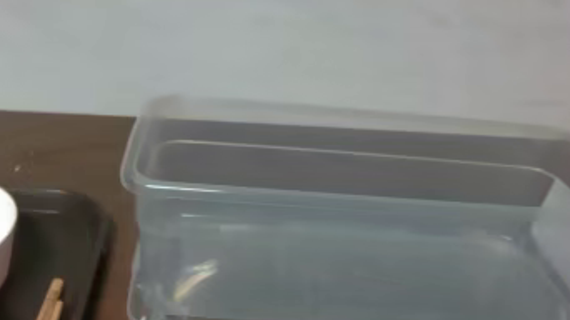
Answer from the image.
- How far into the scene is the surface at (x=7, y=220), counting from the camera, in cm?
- 32.9 centimeters
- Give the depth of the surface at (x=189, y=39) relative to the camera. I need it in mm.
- 561 millimeters
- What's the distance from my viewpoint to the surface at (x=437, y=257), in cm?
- 33.5 centimeters
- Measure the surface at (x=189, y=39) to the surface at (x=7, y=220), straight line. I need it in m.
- 0.294 meters
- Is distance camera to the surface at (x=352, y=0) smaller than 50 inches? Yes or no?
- Yes
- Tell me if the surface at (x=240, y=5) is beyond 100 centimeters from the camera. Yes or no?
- No
